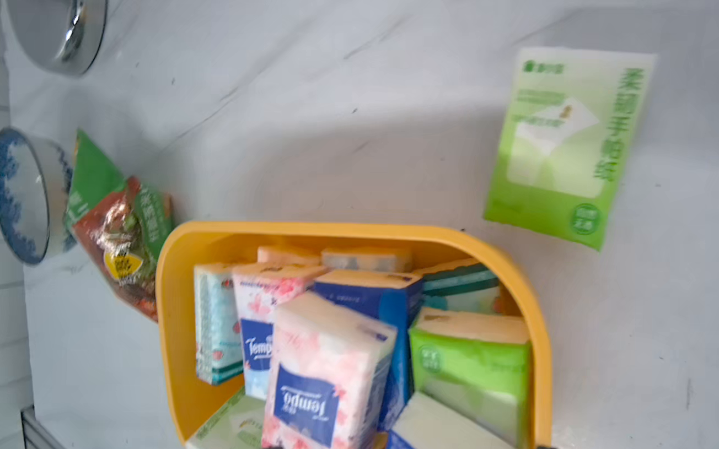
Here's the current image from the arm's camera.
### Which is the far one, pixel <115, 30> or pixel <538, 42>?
pixel <115, 30>

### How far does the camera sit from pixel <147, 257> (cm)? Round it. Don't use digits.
thirty-two centimetres

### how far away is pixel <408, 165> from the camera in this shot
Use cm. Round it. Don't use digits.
twenty-two centimetres

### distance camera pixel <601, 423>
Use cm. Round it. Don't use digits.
seventeen centimetres

